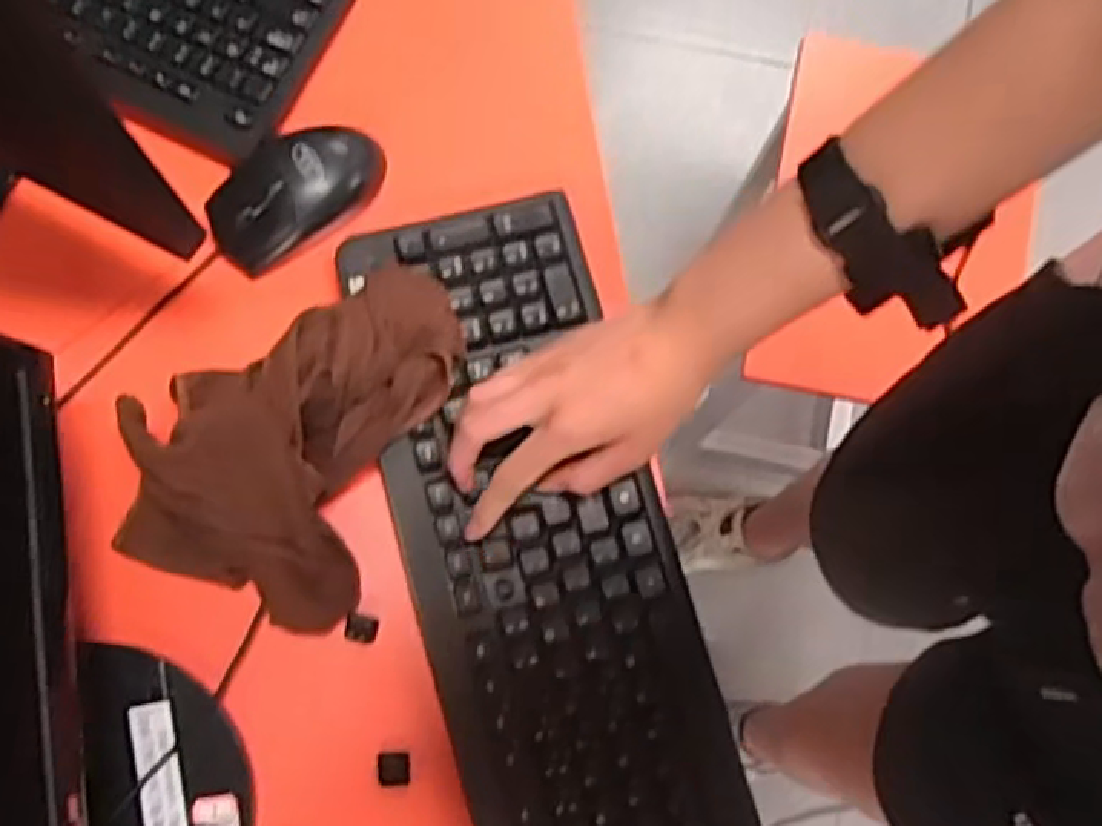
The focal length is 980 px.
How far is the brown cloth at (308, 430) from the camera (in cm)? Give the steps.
Edges: (427, 272), (274, 627)
Actual span ≈ 19.9 cm
Span in pixels = √((427 − 274)² + (627 − 272)²) = 387 px
Distance = focal length × actual span ÷ span in pixels = 980 × 19.9 ÷ 387 = 50.4 cm
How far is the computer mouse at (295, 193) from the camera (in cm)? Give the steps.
Edges: (217, 250), (373, 141)
Actual span ≈ 11.0 cm
Span in pixels = √((373 − 217)² + (250 − 141)²) = 190 px
Distance = focal length × actual span ÷ span in pixels = 980 × 11.0 ÷ 190 = 56.7 cm
